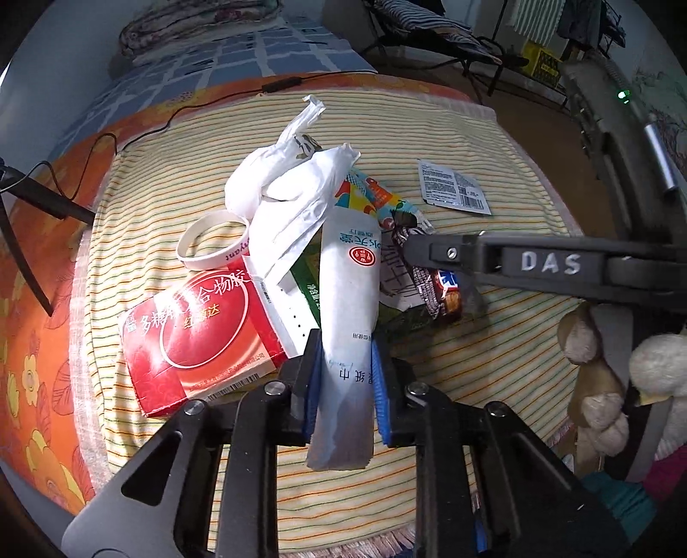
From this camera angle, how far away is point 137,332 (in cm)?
13.6

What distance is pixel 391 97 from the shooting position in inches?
13.08

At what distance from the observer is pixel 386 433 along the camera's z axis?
0.219 feet

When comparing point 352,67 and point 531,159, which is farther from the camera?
point 352,67

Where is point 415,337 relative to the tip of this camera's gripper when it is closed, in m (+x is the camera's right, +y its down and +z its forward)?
(0.051, 0.012, 0.050)

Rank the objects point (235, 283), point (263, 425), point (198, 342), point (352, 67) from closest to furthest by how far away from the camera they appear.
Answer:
point (263, 425) < point (198, 342) < point (235, 283) < point (352, 67)

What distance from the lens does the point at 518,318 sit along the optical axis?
197mm

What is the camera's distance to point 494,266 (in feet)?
0.27

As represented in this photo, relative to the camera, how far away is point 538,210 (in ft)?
0.89

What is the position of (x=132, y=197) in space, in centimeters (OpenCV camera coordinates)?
(-23.2, -8.1, 21.2)

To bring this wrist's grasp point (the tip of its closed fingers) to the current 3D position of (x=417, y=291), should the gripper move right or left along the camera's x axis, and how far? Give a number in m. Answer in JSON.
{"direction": "right", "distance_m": 0.042}

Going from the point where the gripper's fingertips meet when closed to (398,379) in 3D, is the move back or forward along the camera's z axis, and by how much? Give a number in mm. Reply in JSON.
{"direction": "back", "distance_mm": 44}

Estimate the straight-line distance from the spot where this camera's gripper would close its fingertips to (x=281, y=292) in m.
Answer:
0.04

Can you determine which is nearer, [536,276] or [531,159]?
[536,276]

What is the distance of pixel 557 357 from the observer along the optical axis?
18.4 cm

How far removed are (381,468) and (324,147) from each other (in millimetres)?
292

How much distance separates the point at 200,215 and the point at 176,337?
116mm

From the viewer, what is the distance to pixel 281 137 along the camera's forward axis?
0.561 feet

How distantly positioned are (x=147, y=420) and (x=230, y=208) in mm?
171

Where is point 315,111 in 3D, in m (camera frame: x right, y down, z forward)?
(-0.021, -0.116, 0.167)

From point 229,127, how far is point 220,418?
0.31m

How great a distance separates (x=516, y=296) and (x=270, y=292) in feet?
0.69

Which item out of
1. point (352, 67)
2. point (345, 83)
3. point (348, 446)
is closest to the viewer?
point (348, 446)

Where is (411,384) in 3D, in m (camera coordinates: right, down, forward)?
(0.022, 0.037, 0.080)

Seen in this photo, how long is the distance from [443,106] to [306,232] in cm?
38.5

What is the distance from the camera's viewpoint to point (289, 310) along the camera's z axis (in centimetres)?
14.0
